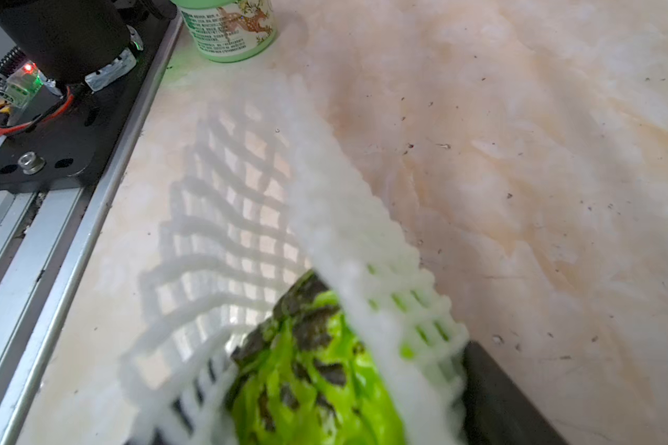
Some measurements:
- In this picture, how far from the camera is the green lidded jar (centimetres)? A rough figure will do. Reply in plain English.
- It's 23 cm away.
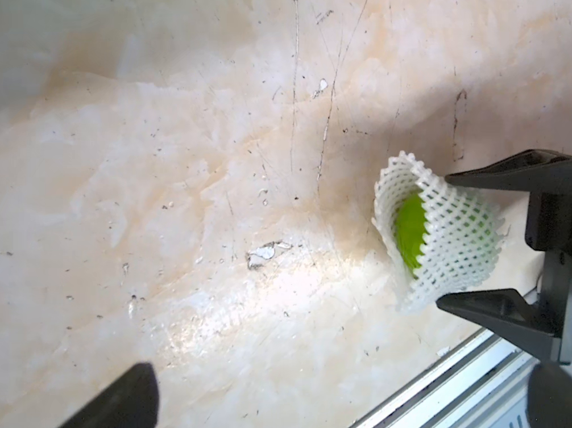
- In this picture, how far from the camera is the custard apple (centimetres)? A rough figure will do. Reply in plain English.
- It's 25 cm away.
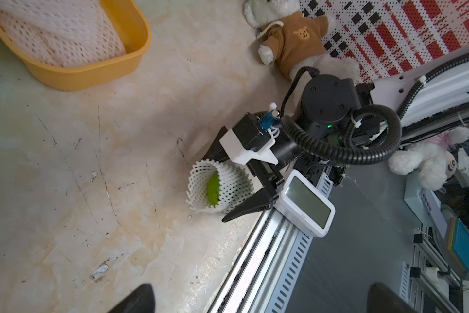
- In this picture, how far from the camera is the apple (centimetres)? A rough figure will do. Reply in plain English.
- It's 33 cm away.
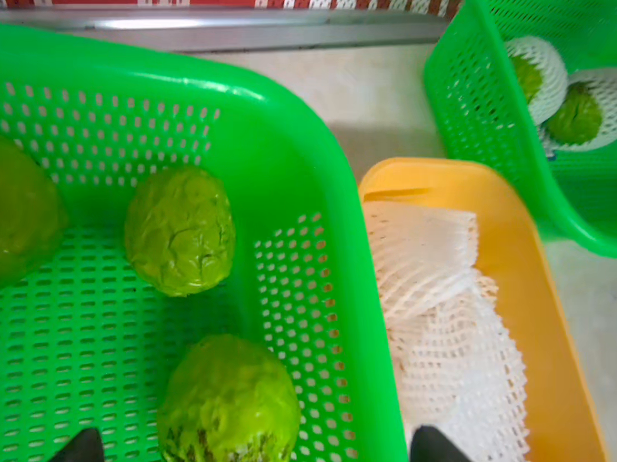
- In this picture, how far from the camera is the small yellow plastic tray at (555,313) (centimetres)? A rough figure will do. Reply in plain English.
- It's 27 cm away.
